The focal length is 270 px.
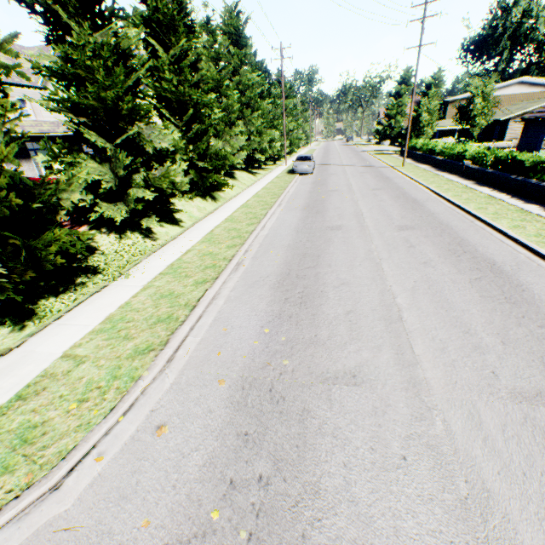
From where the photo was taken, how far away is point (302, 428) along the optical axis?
3.70 metres

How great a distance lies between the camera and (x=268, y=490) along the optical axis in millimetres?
3062

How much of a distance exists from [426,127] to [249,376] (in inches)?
1598

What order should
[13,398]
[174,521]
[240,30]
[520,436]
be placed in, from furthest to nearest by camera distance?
[240,30] → [13,398] → [520,436] → [174,521]

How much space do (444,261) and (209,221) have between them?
9717mm

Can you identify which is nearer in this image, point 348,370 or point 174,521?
point 174,521

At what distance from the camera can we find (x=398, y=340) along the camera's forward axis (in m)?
5.10

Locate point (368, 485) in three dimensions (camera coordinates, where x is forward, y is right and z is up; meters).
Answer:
(3.05, 1.07, -2.39)

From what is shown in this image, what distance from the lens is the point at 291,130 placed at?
158 feet

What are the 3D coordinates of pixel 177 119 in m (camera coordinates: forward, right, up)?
(14.45, -5.03, 8.10)

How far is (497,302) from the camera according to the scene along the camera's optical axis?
594 cm

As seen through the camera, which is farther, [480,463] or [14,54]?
[14,54]

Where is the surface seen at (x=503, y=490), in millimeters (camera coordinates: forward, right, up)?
(2922, 2479, -2342)

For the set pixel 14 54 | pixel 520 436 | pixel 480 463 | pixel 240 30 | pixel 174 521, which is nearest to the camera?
pixel 174 521

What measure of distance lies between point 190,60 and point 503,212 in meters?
15.5

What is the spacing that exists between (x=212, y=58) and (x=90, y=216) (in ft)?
43.7

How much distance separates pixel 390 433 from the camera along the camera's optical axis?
11.7 ft

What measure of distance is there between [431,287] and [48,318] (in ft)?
30.4

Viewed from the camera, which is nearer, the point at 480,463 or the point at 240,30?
the point at 480,463

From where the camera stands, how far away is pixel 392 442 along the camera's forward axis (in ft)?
11.3

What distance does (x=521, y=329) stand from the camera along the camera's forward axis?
5133 millimetres

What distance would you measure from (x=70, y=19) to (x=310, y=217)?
10.3 m

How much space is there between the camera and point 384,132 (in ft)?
196
